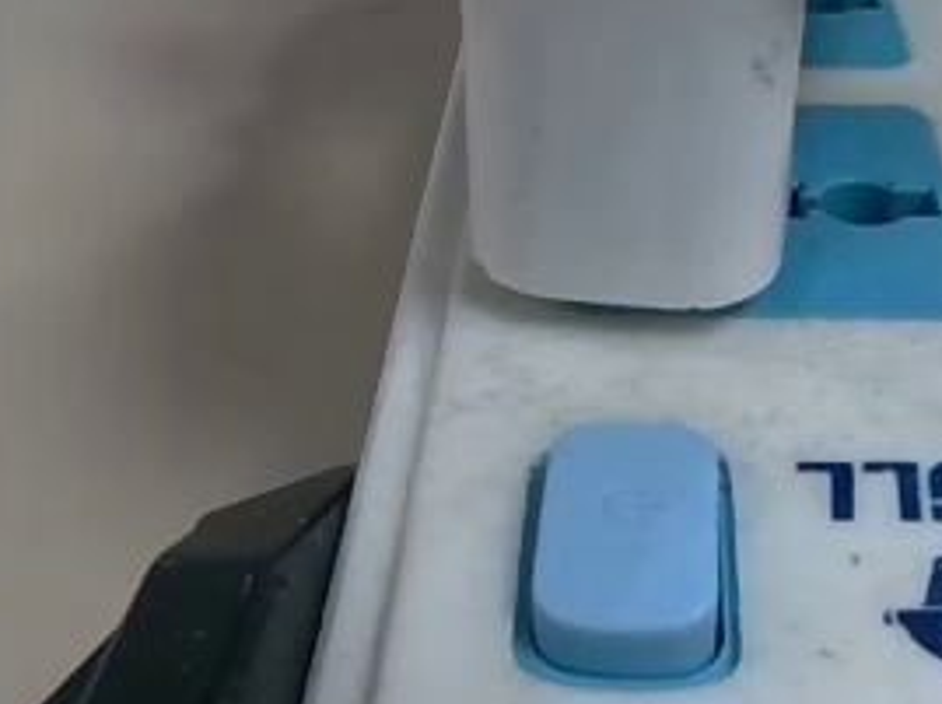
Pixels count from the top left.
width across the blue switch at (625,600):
1 cm
